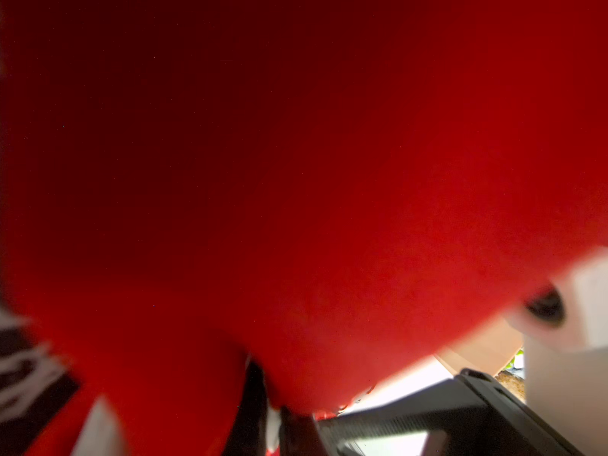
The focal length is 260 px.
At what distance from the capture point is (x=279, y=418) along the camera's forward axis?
6.8cm

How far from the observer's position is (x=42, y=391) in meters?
0.057

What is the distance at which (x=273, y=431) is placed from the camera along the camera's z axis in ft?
0.229

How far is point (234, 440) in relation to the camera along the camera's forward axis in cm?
5.8

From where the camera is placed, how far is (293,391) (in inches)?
2.86

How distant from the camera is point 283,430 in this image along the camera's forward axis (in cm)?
6.3

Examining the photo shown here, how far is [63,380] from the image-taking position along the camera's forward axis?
0.195 ft
